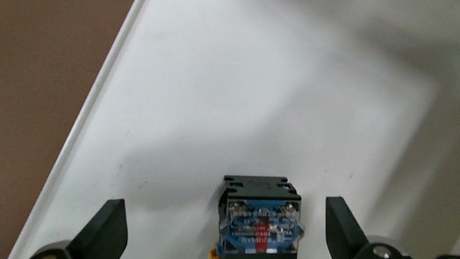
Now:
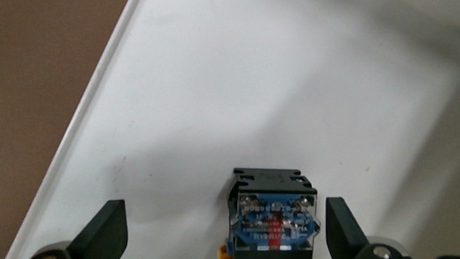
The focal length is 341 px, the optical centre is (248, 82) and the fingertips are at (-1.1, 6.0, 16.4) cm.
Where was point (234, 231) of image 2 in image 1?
[224, 236]
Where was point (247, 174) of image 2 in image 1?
[237, 181]
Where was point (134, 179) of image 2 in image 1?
[131, 184]
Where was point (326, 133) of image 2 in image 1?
[311, 142]
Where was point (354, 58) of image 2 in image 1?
[339, 72]
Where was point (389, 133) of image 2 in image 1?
[371, 141]
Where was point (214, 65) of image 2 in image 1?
[207, 78]
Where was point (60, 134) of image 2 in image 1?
[59, 142]
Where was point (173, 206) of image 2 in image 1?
[167, 210]
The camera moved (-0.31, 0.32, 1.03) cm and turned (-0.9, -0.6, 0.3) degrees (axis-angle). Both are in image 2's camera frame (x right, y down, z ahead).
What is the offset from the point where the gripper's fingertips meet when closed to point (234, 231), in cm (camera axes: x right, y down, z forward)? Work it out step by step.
In image 1: (224, 236)
Lens distortion: small
Corrected for the turn = (224, 236) rotated by (0.9, 0.6, -0.3) degrees = (229, 230)
Disparity in x = 229 − 234 = -5 px, too small to triangulate
Depth by eye ≈ 13.7 cm
Right of the camera = (x − centre x) × depth ÷ focal length = (234 − 248) × 13.7 ÷ 341 = -0.6 cm
Down from the camera = (y − centre y) × depth ÷ focal length = (231 − 82) × 13.7 ÷ 341 = 6.0 cm
From the fingertips = (right, down, depth) − fingertips = (-0.6, 6.0, 13.7) − (-1.1, 6.0, 16.4) = (0.5, 0.0, -2.7) cm
Is that point where the fingertips would close? maybe
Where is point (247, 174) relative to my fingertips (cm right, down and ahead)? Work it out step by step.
In image 1: (237, 181)
Lens distortion: small
Corrected for the turn = (237, 181) rotated by (0.9, 0.6, -0.3) degrees = (241, 175)
Disparity in x = 241 − 247 = -6 px, too small to triangulate
Depth by eye ≈ 15.3 cm
Right of the camera = (x − centre x) × depth ÷ focal length = (247 − 248) × 15.3 ÷ 341 = 0.0 cm
Down from the camera = (y − centre y) × depth ÷ focal length = (174 − 82) × 15.3 ÷ 341 = 4.1 cm
From the fingertips = (right, down, depth) − fingertips = (0.0, 4.1, 15.3) − (-1.1, 6.0, 16.4) = (1.1, -1.9, -1.1) cm
Is that point where the fingertips would close? no
